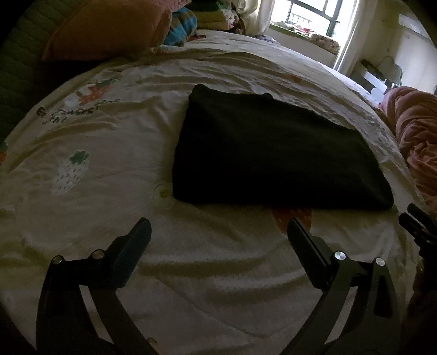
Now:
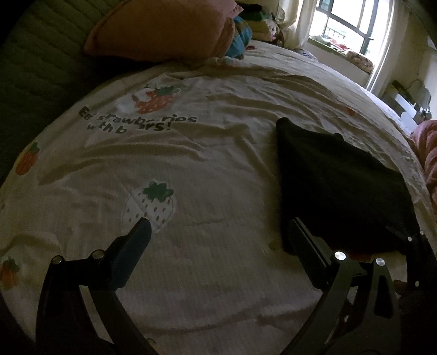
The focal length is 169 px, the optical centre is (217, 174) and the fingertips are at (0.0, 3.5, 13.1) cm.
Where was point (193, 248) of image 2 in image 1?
[92, 196]
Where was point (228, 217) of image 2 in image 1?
[124, 170]
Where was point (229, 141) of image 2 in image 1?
[143, 111]
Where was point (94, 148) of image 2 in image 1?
[42, 136]
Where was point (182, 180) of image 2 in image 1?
[95, 146]
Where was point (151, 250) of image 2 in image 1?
[66, 201]
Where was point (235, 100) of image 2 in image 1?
[160, 79]
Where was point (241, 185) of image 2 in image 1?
[142, 144]
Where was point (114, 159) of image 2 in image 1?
[54, 141]
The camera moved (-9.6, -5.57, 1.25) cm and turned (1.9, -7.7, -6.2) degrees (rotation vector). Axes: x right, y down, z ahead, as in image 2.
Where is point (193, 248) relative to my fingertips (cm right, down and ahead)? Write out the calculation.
Same point in image 1: (92, 196)
Lens distortion: too large to triangulate
Depth ≈ 15.1 cm
Right of the camera ≈ -2.4 cm
Down from the camera ≈ 7.2 cm
Offset = (right, down, depth) − fingertips = (-2.4, 7.2, 15.1) − (0.0, 3.5, 13.1) = (-2.4, 3.7, 2.0) cm
If I closed now, would that point be between the fingertips? no
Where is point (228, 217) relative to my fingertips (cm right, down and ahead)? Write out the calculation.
Same point in image 1: (124, 170)
Lens distortion: too large to triangulate
Depth ≈ 17.7 cm
Right of the camera ≈ 1.1 cm
Down from the camera ≈ 4.7 cm
Offset = (right, down, depth) − fingertips = (1.1, 4.7, 17.7) − (0.0, 3.5, 13.1) = (1.1, 1.2, 4.6) cm
If I closed now, would that point be between the fingertips? no
